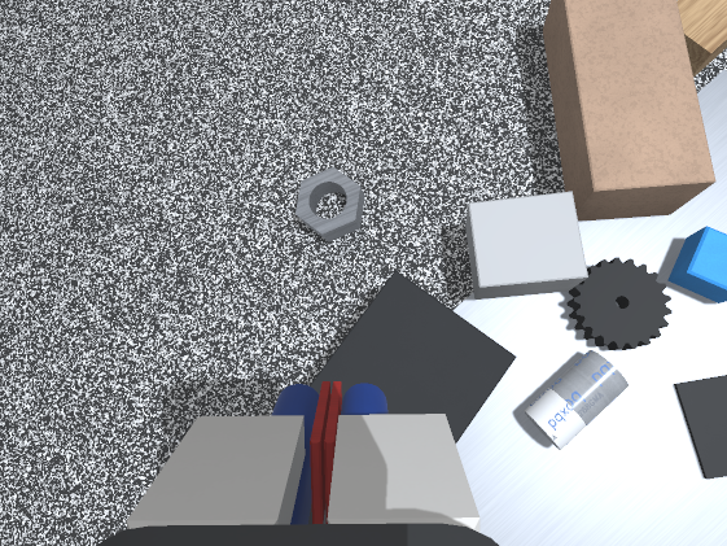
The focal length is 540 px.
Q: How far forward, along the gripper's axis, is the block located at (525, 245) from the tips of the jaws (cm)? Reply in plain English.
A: Along the tool axis, the block located at (525, 245) sits beyond the tool tip by 13.8 cm.
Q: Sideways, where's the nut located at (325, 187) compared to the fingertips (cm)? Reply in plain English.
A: Measured sideways from the fingers, the position of the nut located at (325, 187) is 1.6 cm left.
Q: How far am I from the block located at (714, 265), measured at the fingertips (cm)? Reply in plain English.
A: The separation between the fingertips and the block located at (714, 265) measures 23.9 cm.
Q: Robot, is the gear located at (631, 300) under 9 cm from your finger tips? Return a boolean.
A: False
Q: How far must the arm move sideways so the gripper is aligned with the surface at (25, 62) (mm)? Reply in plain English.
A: Laterally, the surface at (25, 62) lies away from the gripper tips by 260 mm left.
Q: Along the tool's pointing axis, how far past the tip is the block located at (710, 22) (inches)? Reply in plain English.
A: The fingertips would come level with the block located at (710, 22) after a forward move of 7.2 in.
